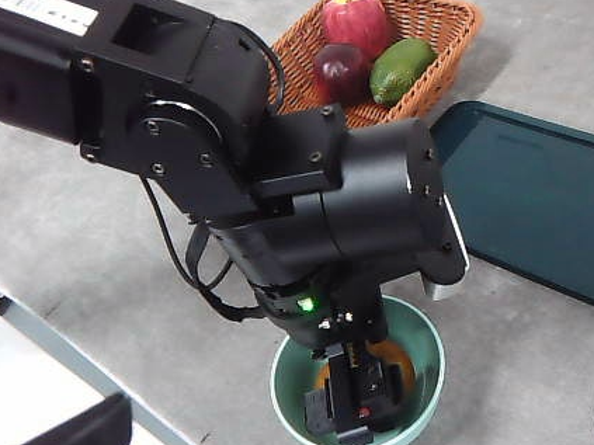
- Distance of the flat dark green tray at (577, 205) from the lens?
- approx. 51.3 cm
- Please tell me the depth of pixel (6, 277) as seen from the camera.
- approx. 66.3 cm
- Estimate how far pixel (6, 277) lies from the flat dark green tray at (577, 205) in the physical scene.
- approx. 54.7 cm
